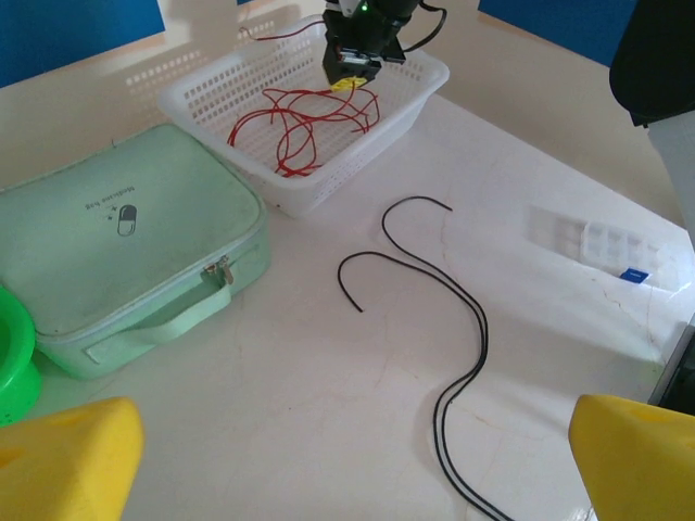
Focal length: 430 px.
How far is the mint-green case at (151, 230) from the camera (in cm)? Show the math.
Real span ~ 23.6 cm
Edges: (21, 299), (245, 182)
Span in pixels = sqrt((245 - 21)**2 + (299 - 182)**2) = 253 px
Depth = focal length * real span / span in pixels = 430 * 23.6 / 253 = 40.1 cm
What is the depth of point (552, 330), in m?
0.491
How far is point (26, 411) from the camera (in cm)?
40.0
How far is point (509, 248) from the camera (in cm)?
56.0
